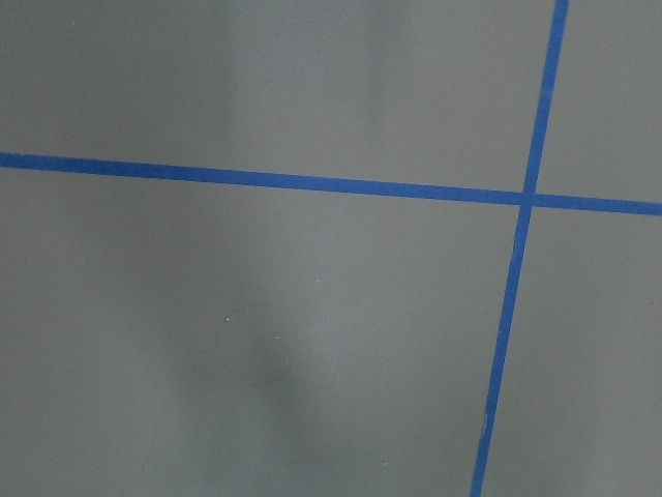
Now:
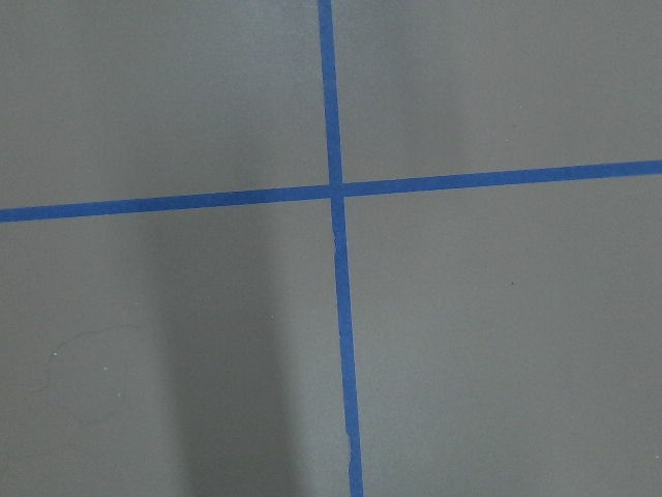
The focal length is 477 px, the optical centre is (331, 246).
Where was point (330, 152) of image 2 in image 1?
[530, 162]
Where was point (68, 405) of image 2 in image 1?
[235, 367]
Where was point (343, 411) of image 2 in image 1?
[486, 394]
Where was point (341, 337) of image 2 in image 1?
[499, 332]
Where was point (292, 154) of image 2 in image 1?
[495, 158]
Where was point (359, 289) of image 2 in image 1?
[525, 293]
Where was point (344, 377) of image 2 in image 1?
[493, 366]
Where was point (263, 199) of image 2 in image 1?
[458, 197]
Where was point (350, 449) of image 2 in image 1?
[483, 426]
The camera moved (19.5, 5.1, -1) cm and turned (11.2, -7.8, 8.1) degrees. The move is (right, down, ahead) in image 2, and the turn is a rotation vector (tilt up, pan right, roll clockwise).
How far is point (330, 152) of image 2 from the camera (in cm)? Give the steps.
Same point in image 1: (530, 162)
Lens distortion: small
With the camera's turn undone = (530, 162) rotated by (-11.2, 7.8, -8.1) degrees = (598, 220)
Parallax in x = 598 - 330 = 268 px
Pixels from centre = 598 - 331 = 267 px
Depth = (focal length · move right - pixels from centre · move ahead) / parallax = (477 · 19.5 - 267 · (-1)) / 268 = (9301.5 - (-267)) / 268 = 9568.5 / 268 = 35.7 cm
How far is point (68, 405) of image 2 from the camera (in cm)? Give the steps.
Same point in image 1: (235, 367)
Lens distortion: small
With the camera's turn undone = (235, 367) rotated by (-11.2, 7.8, -8.1) degrees = (322, 479)
Parallax in x = 322 - 68 = 254 px
Pixels from centre = 322 - 331 = -9 px
Depth = (focal length · move right - pixels from centre · move ahead) / parallax = (477 · 19.5 - (-9) · (-1)) / 254 = (9301.5 - 9) / 254 = 9292.5 / 254 = 36.6 cm
